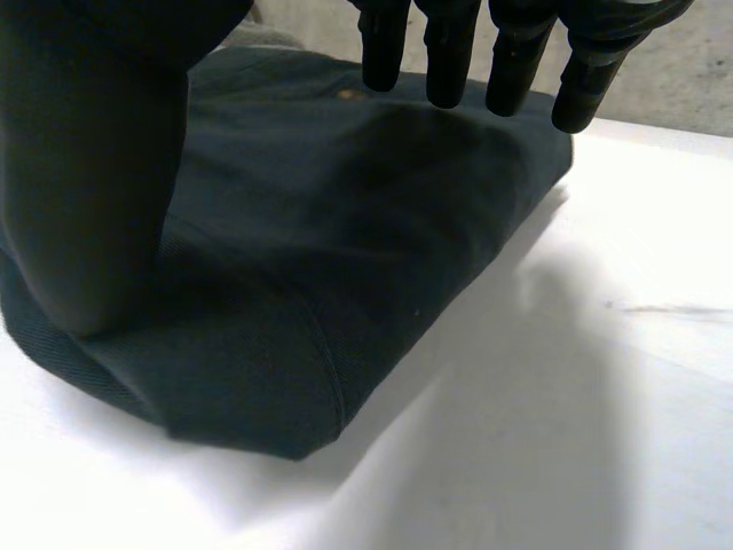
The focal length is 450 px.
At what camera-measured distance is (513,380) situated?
5.39 inches

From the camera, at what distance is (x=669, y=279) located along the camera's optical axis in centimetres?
19.6

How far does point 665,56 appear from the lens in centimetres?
54.1

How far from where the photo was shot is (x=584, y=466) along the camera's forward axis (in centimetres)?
11.1

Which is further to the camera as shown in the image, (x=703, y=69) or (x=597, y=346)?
(x=703, y=69)

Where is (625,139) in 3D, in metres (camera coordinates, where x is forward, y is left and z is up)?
(0.466, -0.274, 0.138)

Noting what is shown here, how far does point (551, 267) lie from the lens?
20.0 cm

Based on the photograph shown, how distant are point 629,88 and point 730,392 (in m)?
0.565

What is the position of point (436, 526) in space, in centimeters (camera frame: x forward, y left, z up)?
(9.9, -1.6, -5.6)

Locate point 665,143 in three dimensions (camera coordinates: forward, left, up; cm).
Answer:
(46.2, -31.4, 13.2)

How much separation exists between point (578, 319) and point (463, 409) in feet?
0.224

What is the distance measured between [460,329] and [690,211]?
8.23 inches

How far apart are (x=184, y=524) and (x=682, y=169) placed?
0.425m

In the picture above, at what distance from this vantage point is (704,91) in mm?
530

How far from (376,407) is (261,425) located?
1.38 inches

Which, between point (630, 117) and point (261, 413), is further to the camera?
point (630, 117)

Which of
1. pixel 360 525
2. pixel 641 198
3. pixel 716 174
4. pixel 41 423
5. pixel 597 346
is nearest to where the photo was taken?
pixel 360 525

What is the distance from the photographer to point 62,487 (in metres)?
0.106

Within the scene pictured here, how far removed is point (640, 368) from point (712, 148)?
0.448 meters

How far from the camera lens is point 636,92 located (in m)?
0.571

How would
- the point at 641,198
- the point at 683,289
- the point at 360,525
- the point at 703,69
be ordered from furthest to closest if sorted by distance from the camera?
1. the point at 703,69
2. the point at 641,198
3. the point at 683,289
4. the point at 360,525

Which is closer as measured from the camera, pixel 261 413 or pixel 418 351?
pixel 261 413

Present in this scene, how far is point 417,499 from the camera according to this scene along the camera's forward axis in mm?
104
